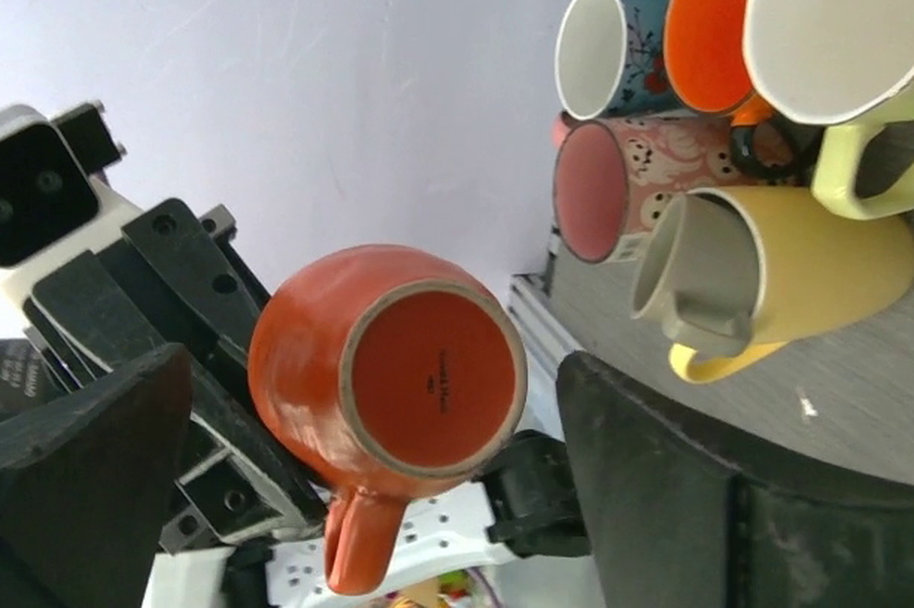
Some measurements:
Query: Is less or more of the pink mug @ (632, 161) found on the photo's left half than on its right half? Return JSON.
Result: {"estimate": "less"}
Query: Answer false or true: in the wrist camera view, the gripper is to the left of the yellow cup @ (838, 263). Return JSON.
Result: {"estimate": "true"}
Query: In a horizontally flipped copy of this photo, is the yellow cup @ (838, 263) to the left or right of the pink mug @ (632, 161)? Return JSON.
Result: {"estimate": "left"}
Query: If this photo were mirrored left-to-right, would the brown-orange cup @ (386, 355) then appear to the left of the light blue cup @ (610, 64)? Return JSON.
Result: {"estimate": "no"}
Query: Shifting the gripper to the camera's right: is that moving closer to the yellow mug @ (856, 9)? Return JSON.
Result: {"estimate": "yes"}
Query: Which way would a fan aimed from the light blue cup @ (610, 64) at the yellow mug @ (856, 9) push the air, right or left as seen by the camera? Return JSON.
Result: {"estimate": "right"}
